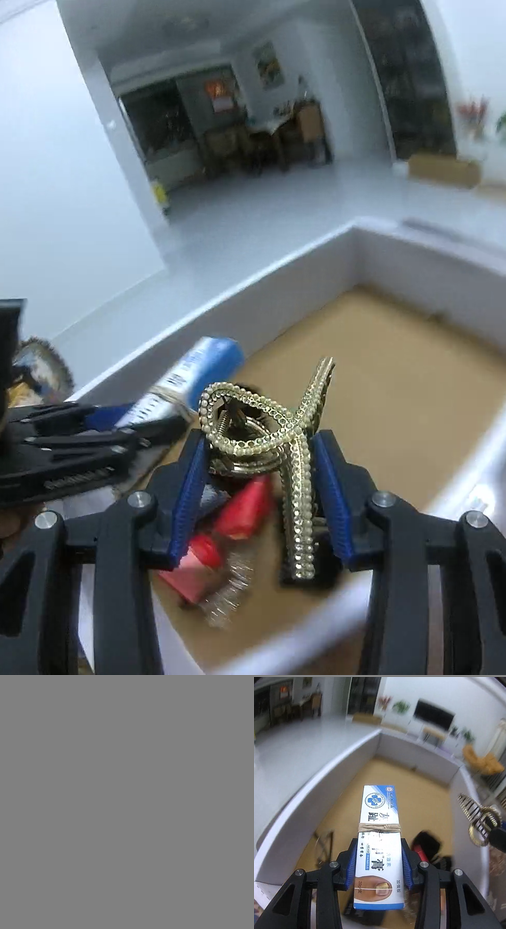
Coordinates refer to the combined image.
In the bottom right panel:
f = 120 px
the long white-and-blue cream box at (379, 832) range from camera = 10.5 centimeters.
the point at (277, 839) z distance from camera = 10.8 centimeters.
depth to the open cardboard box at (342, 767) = 22.9 centimeters.
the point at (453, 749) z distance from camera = 226.5 centimeters.
